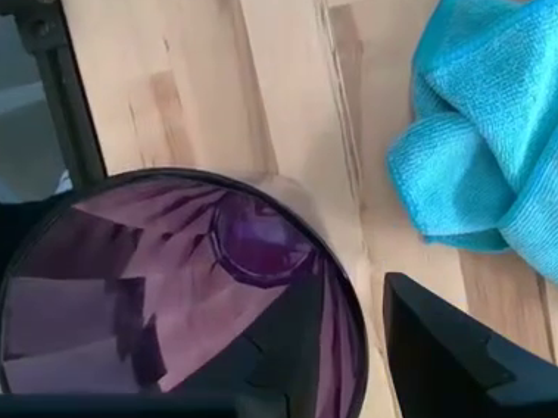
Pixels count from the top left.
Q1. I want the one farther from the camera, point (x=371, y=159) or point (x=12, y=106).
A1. Point (x=12, y=106)

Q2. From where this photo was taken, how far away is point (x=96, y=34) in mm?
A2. 267 millimeters

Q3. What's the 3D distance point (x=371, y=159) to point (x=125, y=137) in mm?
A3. 138 millimeters

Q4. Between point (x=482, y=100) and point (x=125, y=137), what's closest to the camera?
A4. Point (x=482, y=100)

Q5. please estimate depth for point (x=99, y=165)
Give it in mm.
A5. 279 millimeters

